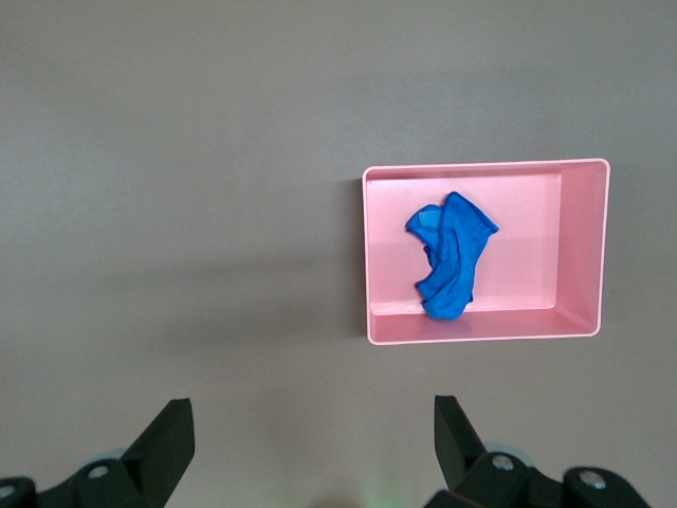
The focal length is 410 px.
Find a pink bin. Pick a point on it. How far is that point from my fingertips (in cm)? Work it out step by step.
Where the fingertips would meet: pixel (314, 404), depth ≈ 16.4 cm
Pink bin: pixel (540, 267), depth ≈ 64.3 cm
Ahead = object depth - fingertip depth = 64.3 - 16.4 = 47.9 cm
Right of the fingertips ≈ 32.5 cm
Down from the fingertips ≈ -4.2 cm
Distance = √(ahead² + right² + down²) = √(47.9² + 32.5² + (-4.2)²) = 58.0 cm
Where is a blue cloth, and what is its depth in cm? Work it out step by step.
Pixel: (455, 232)
Opposite edges: (423, 306), (463, 197)
Apparent span = √((463 - 423)² + (306 - 197)²) = 116 px
Actual span ≈ 17.5 cm
Distance = focal length · actual span / apparent span = 410 · 17.5 / 116 = 61.9 cm
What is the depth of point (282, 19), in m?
0.588
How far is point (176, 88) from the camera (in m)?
0.604
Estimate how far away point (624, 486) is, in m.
0.094
